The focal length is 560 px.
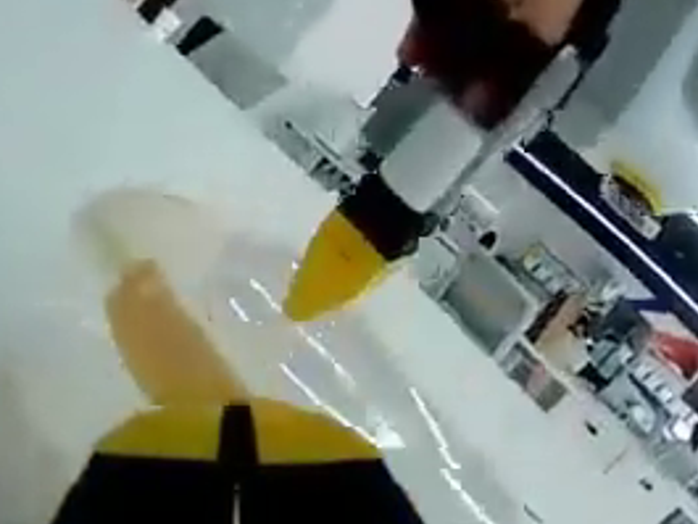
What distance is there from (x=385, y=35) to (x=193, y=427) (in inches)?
144.59

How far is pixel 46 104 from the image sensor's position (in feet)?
1.001

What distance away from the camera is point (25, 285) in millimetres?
166

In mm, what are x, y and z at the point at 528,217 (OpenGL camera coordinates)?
(1896, 407, -5626)

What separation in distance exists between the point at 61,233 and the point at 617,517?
721 millimetres

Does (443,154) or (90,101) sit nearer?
(443,154)

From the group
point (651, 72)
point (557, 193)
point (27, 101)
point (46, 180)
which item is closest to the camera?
point (651, 72)

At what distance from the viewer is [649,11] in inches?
5.49

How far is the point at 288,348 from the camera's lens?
31.2 centimetres

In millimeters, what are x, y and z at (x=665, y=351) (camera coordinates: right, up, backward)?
(3137, -1002, -4796)

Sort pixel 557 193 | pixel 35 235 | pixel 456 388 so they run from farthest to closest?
pixel 557 193, pixel 456 388, pixel 35 235

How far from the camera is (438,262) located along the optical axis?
8.528 ft

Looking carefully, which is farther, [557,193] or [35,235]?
[557,193]

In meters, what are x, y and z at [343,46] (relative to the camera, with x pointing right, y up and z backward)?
(-0.005, 1.296, -3.175)

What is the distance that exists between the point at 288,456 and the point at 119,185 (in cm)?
25.5

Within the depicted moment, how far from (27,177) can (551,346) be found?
8.634 ft

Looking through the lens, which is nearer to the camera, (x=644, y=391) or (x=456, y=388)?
(x=456, y=388)

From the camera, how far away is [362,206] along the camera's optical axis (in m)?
0.218

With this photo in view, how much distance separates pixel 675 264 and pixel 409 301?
5.014m

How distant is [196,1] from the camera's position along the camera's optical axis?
3246 millimetres

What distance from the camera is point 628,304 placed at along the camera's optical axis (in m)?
5.069

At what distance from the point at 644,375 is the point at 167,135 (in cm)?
553.1

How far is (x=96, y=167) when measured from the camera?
0.296 meters
